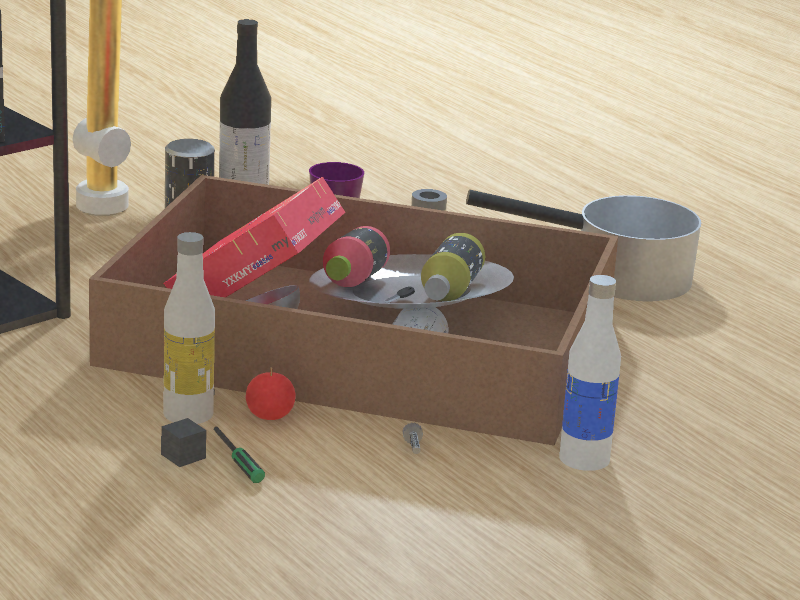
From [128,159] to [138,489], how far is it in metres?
1.08

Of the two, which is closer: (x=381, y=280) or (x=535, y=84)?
(x=381, y=280)

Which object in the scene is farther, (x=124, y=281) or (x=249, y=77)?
(x=249, y=77)

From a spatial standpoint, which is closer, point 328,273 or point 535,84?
point 328,273

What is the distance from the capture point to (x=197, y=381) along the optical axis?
2.35 meters

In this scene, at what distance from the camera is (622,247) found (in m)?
2.76

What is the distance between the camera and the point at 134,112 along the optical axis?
3414 millimetres

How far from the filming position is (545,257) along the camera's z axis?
106.77 inches

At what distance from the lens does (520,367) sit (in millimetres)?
2348

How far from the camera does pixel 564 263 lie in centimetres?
270.8

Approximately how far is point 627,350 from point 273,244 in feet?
1.70

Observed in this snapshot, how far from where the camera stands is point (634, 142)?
3.41 metres

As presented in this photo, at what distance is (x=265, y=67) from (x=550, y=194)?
0.77 meters

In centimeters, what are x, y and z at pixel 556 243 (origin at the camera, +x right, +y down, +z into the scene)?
(21.4, -7.7, 270.0)

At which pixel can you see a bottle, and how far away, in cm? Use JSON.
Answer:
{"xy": [452, 267], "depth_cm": 251.9}

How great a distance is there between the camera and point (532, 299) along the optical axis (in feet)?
8.99

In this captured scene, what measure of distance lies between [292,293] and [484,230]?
1.021 feet

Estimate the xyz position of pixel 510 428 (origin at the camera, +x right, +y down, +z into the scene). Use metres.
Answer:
(0.133, 0.155, 2.383)
